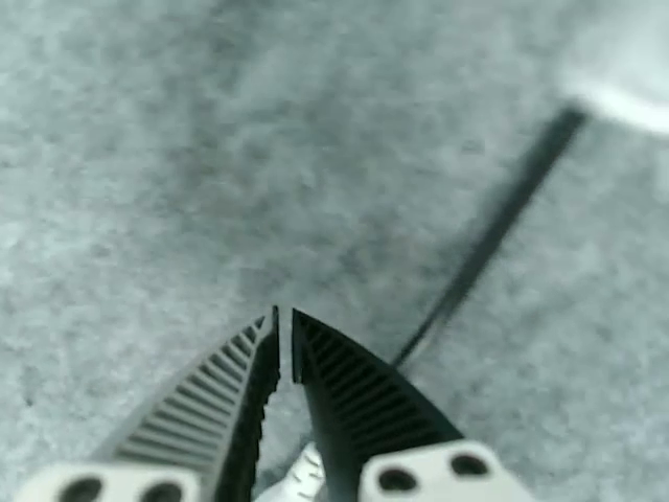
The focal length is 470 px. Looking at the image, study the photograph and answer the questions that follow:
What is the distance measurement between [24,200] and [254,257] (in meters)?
0.06

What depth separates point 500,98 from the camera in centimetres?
11.8

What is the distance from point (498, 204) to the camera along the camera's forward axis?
12.5 cm

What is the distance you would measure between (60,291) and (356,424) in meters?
0.10

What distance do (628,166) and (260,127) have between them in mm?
95

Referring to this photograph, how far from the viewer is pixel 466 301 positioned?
0.433 feet

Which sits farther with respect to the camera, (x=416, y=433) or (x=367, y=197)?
(x=367, y=197)

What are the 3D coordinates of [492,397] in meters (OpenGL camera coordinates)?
(0.047, -0.043, -0.139)

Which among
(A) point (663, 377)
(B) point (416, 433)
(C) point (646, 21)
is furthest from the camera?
(A) point (663, 377)

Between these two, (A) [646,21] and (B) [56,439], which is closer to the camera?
(A) [646,21]

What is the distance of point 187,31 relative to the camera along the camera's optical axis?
117 mm

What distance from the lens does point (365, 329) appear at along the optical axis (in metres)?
0.14

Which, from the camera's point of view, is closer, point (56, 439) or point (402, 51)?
point (402, 51)

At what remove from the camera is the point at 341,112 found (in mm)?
120

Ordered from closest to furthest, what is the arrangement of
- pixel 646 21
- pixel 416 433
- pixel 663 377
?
pixel 416 433
pixel 646 21
pixel 663 377

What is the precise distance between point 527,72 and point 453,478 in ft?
0.31

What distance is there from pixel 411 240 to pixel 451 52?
1.87 inches

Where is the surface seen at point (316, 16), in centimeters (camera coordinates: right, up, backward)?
(-0.4, 5.7, -11.5)

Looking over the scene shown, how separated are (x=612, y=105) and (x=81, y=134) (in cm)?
13.5

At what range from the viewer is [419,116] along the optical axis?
0.12 m

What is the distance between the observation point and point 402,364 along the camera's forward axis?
0.14m

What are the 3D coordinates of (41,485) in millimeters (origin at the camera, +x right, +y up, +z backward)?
(-42, -33, -67)

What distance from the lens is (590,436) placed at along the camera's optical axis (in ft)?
0.46
